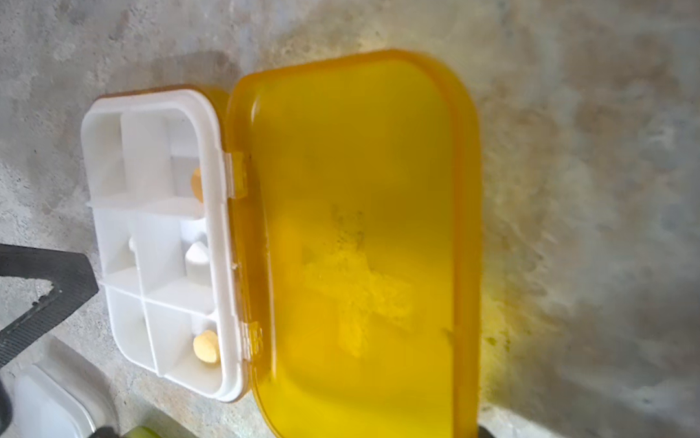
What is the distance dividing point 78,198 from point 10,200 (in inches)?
2.93

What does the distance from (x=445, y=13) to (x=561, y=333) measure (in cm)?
7.0

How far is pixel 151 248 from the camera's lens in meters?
0.15

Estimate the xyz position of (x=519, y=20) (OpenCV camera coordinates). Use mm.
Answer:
(33, -38, 93)

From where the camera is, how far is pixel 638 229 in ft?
0.31

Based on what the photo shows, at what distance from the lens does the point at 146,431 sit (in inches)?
7.65

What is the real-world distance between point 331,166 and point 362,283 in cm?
3.0

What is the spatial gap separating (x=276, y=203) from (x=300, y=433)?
0.07m

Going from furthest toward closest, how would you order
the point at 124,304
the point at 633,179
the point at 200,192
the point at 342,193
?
the point at 124,304 → the point at 200,192 → the point at 342,193 → the point at 633,179

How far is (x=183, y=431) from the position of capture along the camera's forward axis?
0.605 feet

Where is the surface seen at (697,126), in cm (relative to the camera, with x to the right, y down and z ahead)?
(5.9, -1.5, 8.6)

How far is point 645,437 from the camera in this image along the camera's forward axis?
0.336ft

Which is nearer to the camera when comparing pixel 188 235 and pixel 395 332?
pixel 395 332

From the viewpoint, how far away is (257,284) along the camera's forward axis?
137 mm

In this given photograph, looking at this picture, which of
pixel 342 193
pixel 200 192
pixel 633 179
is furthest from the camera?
pixel 200 192

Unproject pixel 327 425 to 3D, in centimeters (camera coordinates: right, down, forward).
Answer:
(-0.8, 5.9, 13.7)

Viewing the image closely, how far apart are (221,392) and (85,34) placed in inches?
5.46

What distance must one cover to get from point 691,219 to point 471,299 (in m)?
0.04

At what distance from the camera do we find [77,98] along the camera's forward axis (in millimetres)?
170

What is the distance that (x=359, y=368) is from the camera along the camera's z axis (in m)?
0.13

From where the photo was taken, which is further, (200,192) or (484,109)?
(200,192)

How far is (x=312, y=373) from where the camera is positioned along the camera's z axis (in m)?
0.14

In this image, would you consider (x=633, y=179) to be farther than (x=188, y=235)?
No
